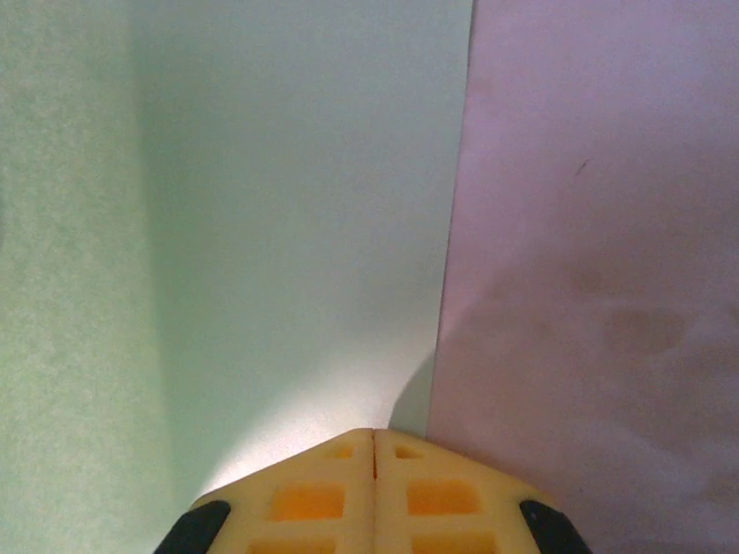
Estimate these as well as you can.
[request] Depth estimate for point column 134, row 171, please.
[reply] That's 4.7in.
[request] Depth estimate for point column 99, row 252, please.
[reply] That's 5.4in.
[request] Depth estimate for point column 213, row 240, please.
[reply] That's 4.3in.
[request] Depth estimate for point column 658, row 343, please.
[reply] That's 2.4in.
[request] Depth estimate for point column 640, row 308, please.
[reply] That's 2.4in.
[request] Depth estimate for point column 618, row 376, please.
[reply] That's 2.5in.
